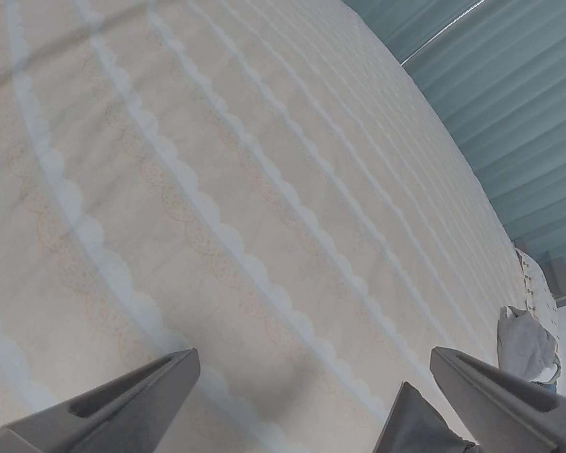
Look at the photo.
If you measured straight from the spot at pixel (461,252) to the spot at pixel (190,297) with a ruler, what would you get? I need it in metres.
0.524 metres
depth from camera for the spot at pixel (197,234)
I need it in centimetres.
17.1 centimetres
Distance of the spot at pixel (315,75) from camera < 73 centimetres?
yes
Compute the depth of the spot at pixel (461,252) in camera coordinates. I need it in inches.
17.6 inches
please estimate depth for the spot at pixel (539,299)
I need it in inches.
28.7 inches
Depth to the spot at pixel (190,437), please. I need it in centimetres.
11.5 centimetres
